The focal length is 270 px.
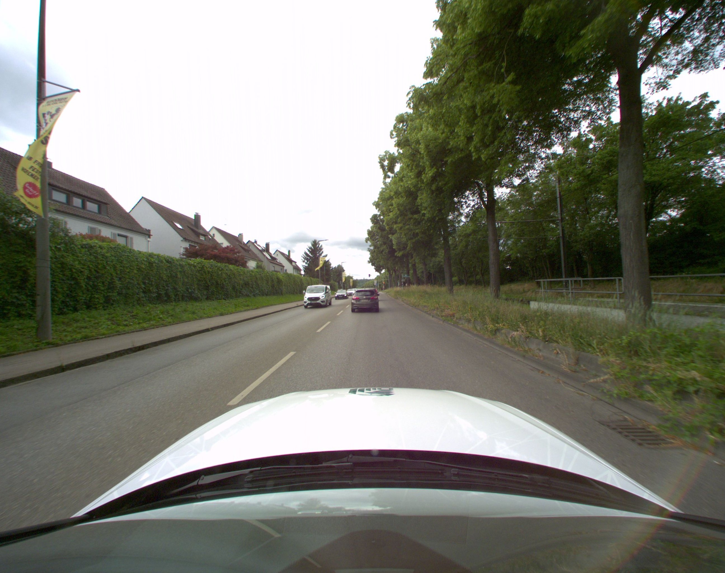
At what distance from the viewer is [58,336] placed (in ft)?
28.3

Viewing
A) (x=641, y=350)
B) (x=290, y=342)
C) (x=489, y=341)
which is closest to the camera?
(x=641, y=350)

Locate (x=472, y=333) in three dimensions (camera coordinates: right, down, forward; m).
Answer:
(3.16, 1.45, 8.14)

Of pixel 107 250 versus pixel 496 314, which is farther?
pixel 107 250

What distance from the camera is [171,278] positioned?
16.1 meters

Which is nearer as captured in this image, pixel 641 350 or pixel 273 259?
pixel 641 350

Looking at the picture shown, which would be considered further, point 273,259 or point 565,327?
point 273,259

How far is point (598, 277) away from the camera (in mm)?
8605

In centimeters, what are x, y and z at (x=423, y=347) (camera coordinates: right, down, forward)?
(140, 156, 687)

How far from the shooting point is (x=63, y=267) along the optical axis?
10.2 metres

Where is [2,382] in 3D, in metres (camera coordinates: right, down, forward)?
(-6.76, 1.78, 5.03)

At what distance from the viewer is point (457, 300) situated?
11.9 m

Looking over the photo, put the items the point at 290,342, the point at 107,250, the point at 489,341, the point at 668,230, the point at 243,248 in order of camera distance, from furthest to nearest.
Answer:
the point at 243,248 > the point at 668,230 > the point at 107,250 > the point at 290,342 > the point at 489,341

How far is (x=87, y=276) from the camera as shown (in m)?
11.0

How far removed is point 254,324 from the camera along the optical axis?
12.9 m

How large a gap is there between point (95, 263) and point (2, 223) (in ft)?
10.1

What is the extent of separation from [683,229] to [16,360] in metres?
32.3

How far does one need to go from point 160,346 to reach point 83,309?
5616 mm

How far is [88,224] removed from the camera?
72.4 ft

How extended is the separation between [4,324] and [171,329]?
4.26 meters

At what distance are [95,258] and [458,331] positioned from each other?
15.0 metres

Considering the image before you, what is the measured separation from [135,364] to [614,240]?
3156 centimetres

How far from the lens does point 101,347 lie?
25.9 ft
